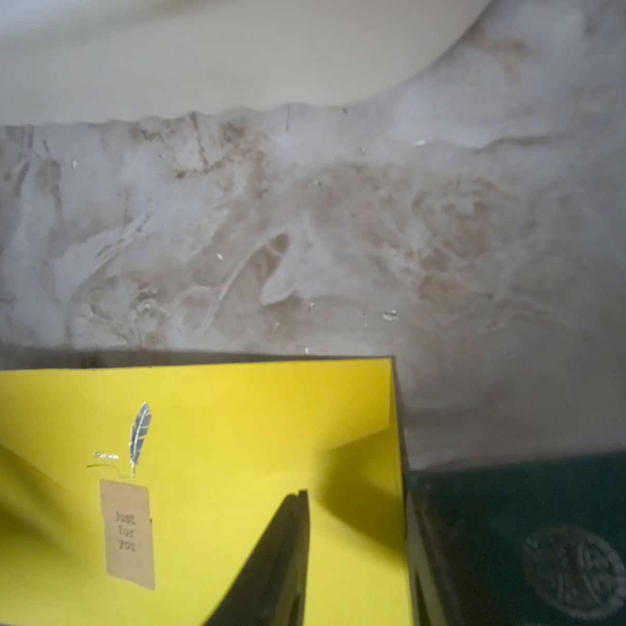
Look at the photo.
the yellow envelope @ column 259, row 431 left-right relation to gripper:
Left.
tool-frame up/down offset to the yellow envelope @ column 259, row 431:
Up: 0.3 inches.
